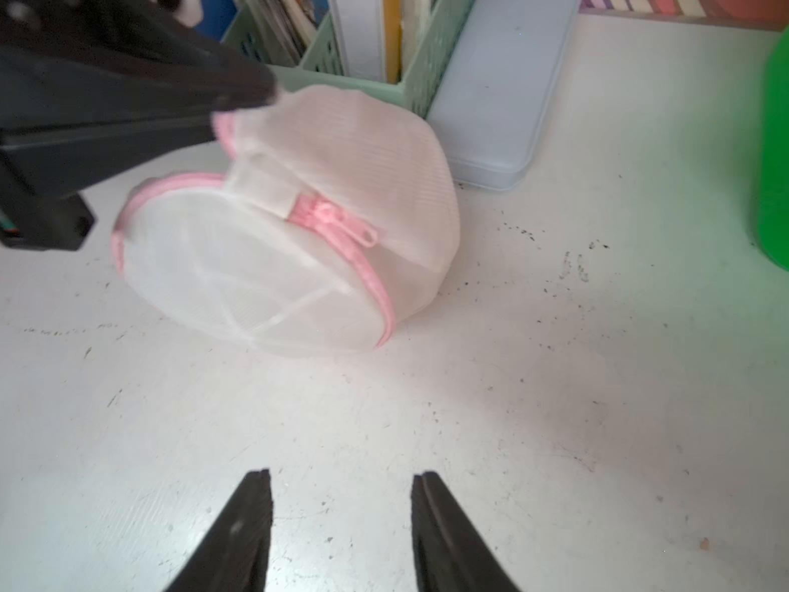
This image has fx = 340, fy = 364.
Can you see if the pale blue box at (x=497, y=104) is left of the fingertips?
no

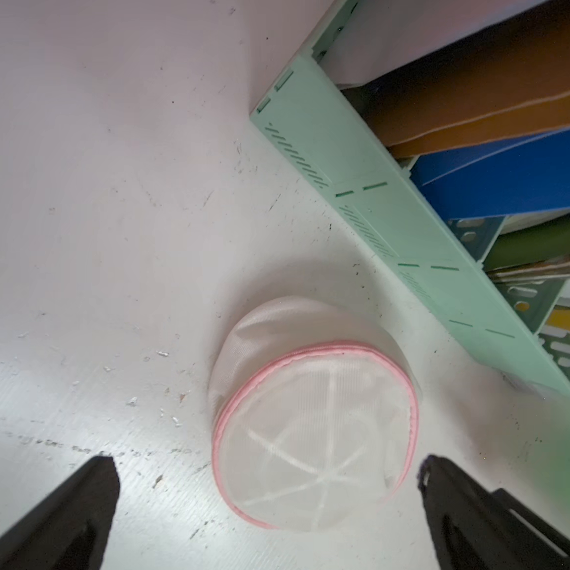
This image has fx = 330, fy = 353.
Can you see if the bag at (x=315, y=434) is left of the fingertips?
no

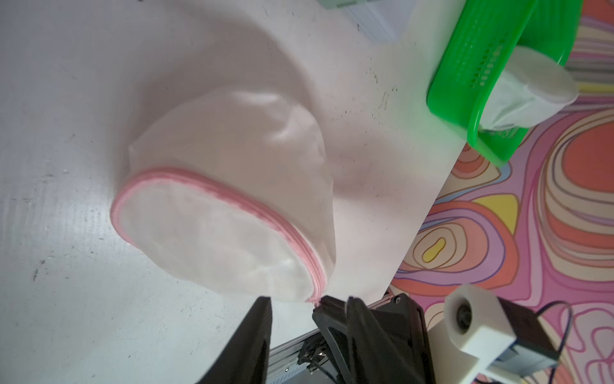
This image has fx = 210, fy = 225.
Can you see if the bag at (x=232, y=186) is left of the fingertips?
yes

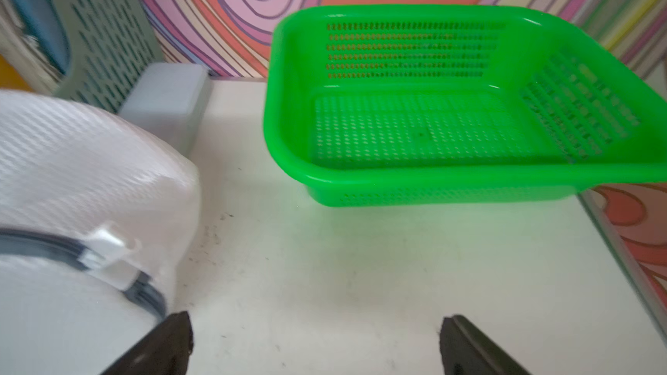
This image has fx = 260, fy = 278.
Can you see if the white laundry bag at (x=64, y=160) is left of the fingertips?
yes

